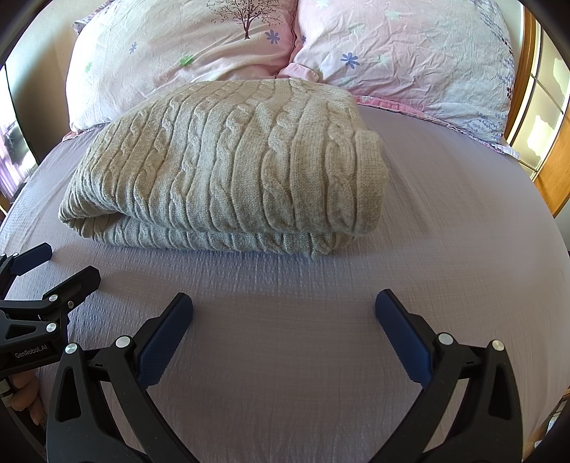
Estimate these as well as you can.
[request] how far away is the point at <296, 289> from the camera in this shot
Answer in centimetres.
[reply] About 13.1 cm.
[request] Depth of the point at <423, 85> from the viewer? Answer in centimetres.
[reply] About 21.6 cm.
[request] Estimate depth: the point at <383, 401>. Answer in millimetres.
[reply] About 88 mm.
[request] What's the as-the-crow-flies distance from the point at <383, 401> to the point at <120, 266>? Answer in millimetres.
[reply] About 203 mm.
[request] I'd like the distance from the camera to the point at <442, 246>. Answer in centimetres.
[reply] About 14.4 cm.
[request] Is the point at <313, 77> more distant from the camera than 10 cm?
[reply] Yes.
